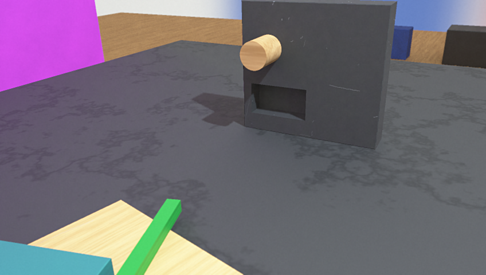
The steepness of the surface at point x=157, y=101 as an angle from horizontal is 0°.
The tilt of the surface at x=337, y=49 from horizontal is 90°.
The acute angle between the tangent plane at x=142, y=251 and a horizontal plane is 0°.
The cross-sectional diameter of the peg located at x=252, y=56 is 22 millimeters.
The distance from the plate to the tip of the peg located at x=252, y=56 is 29 millimeters.
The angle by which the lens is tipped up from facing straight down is 66°.
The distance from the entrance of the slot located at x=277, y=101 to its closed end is 16 millimeters.
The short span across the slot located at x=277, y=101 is 27 millimeters.
